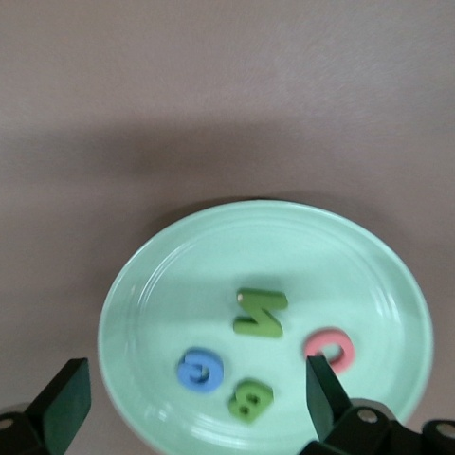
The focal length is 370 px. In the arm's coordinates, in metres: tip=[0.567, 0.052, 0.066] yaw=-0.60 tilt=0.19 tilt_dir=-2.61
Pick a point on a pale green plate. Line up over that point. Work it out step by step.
Pale green plate: pixel (170, 303)
Where the gripper would land: (213, 290)
Offset right in the image ≈ -0.028 m
Offset up in the image ≈ -0.010 m
Image right, in the arm's axes = (cos(yaw), sin(yaw)) = (cos(-0.60), sin(-0.60)) = (0.825, -0.565)
Image up, in the arm's axes = (-sin(yaw), cos(yaw)) = (0.565, 0.825)
Move = offset right × image right + offset up × image up = -0.028 × (0.825, -0.565) + (-0.010) × (0.565, 0.825) = (-0.029, 0.008) m
Target = tip + move = (0.567, 0.052) + (-0.029, 0.008) = (0.538, 0.060) m
Distance to move = √((-0.029)² + 0.008²) = 0.030 m
Lined up before the move (within 0.02 m)? 0.030 ≥ 0.02, so no
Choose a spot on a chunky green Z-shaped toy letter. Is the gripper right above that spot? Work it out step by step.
Chunky green Z-shaped toy letter: pixel (256, 302)
Where the gripper would land: (213, 290)
Offset right in the image ≈ 0.028 m
Offset up in the image ≈ -0.006 m
Image right, in the arm's axes = (cos(yaw), sin(yaw)) = (cos(-0.60), sin(-0.60)) = (0.825, -0.565)
Image up, in the arm's axes = (-sin(yaw), cos(yaw)) = (0.565, 0.825)
Move = offset right × image right + offset up × image up = 0.028 × (0.825, -0.565) + (-0.006) × (0.565, 0.825) = (0.020, -0.021) m
Target = tip + move = (0.567, 0.052) + (0.020, -0.021) = (0.587, 0.031) m
Distance to move = √(0.020² + (-0.021)²) = 0.029 m
Lined up (within 0.02 m)? 0.029 ≥ 0.02, so no
